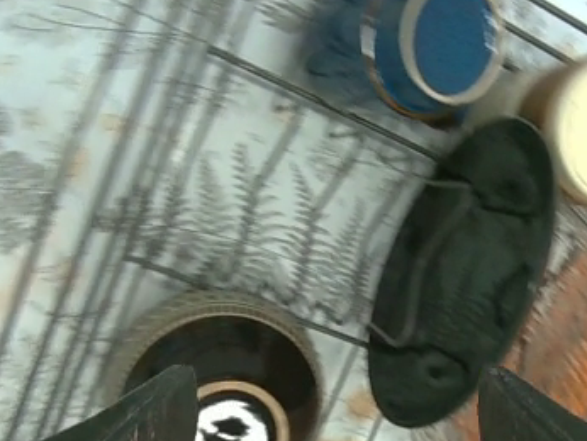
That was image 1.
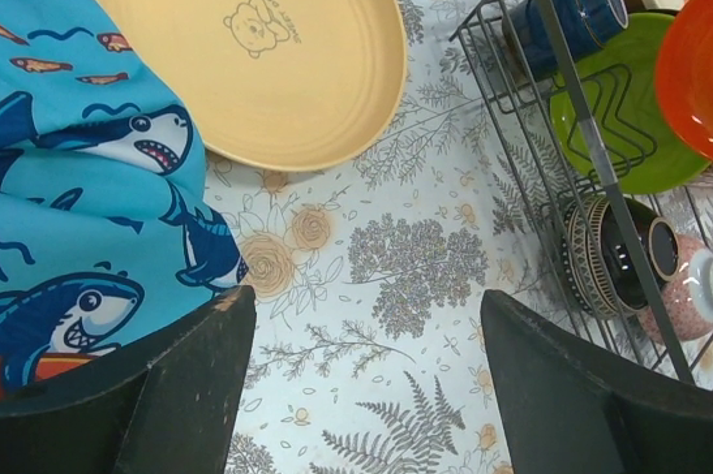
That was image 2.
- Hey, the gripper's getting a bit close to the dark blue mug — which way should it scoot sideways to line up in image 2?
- right
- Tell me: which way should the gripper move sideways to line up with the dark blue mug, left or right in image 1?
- right
